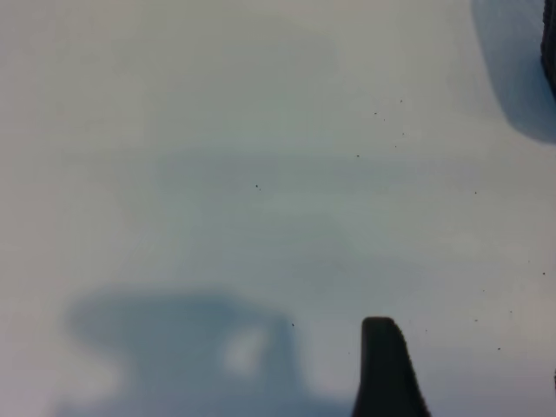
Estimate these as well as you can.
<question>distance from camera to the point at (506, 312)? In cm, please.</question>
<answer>The point at (506, 312) is at a depth of 31.8 centimetres.</answer>
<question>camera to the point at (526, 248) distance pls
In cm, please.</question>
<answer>The camera is separated from the point at (526, 248) by 34.2 centimetres.</answer>
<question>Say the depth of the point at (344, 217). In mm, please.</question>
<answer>The range from the camera to the point at (344, 217) is 352 millimetres.</answer>
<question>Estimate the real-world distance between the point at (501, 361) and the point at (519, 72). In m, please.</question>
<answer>The distance from the point at (501, 361) to the point at (519, 72) is 0.274 metres.</answer>
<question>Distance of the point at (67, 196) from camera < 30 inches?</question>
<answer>Yep</answer>
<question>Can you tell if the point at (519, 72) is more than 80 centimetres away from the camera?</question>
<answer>Nope</answer>
